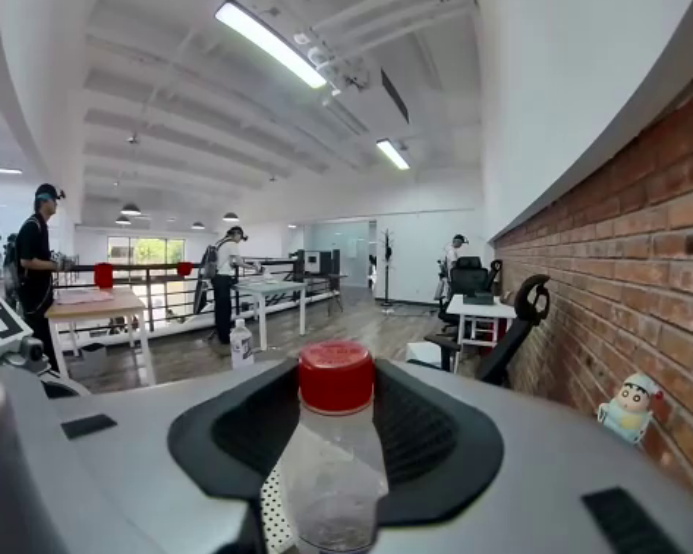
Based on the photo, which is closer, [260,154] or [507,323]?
[507,323]

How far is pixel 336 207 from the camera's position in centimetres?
577.3

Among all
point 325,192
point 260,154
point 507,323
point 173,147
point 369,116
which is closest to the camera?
point 507,323

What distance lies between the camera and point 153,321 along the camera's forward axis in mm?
2515

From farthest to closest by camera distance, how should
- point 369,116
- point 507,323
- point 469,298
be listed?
point 369,116 → point 469,298 → point 507,323

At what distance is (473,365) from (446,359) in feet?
3.961

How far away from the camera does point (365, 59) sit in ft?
5.652

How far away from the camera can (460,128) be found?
2.785 metres

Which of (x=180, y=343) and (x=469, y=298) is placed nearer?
(x=469, y=298)

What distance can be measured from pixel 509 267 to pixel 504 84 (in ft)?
6.455

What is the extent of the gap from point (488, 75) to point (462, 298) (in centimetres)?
202.7

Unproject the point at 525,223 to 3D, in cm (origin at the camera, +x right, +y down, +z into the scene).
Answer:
(142.4, -38.9, 146.2)

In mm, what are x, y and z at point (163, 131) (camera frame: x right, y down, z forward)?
(-3645, -2803, 3028)

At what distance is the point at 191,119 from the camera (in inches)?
105.54

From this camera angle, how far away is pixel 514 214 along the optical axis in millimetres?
1237

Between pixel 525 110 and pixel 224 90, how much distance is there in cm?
340.6

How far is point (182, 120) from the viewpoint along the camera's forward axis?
115.10 inches

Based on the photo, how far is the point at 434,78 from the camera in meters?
1.834

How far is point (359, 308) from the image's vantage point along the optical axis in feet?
15.814

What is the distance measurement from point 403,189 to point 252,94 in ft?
12.084

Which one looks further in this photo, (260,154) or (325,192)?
(325,192)

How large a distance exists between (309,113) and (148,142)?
3.581m

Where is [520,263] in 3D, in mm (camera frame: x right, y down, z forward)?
(1527, -88, 1669)
